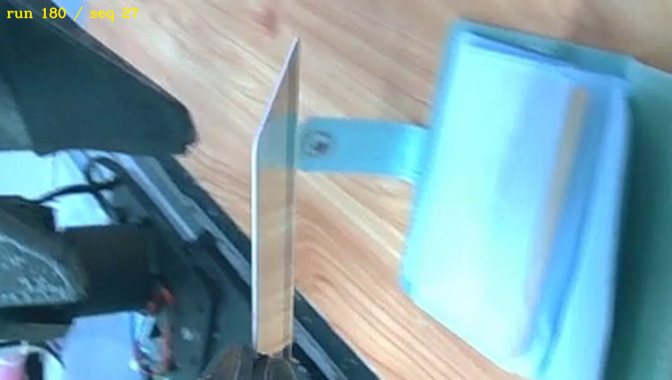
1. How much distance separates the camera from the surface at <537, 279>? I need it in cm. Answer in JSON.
{"estimate_cm": 23.9}
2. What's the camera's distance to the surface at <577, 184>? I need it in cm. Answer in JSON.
{"estimate_cm": 22.9}
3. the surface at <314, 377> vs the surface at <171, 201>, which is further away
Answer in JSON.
{"estimate": "surface at <171, 201>"}
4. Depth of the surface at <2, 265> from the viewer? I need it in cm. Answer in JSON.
{"estimate_cm": 17.1}
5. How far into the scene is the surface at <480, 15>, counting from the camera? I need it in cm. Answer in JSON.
{"estimate_cm": 27.8}
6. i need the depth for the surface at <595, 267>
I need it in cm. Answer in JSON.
{"estimate_cm": 21.6}
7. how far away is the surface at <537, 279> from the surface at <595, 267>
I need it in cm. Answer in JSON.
{"estimate_cm": 2.6}
